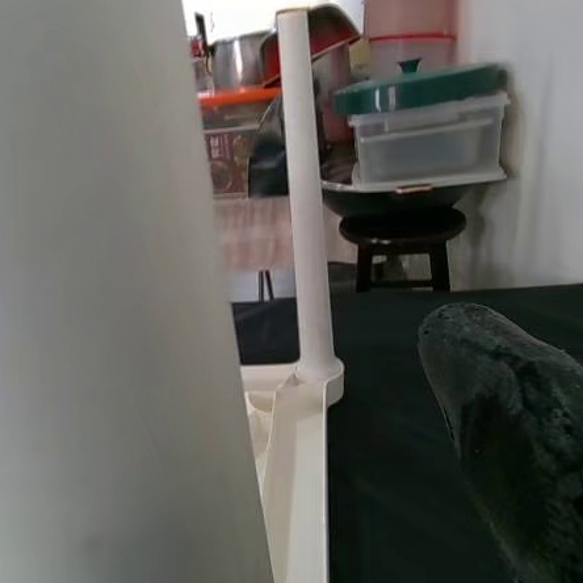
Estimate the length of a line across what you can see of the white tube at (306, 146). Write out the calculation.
Real size ≈ 34.4 cm
Opposite edges: (299, 9), (319, 380)
Apparent size = √((319 − 299)² + (380 − 9)²) = 372 px
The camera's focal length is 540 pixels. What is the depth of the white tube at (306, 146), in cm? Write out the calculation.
Distance from the camera = focal length × real size / apparent size = 540 × 34.4 / 372 = 49.9 cm
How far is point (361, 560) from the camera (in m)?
0.400
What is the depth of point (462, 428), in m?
0.079
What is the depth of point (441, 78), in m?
0.924
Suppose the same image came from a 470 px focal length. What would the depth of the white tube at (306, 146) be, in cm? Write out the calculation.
Distance from the camera = focal length × real size / apparent size = 470 × 34.4 / 372 = 43.5 cm
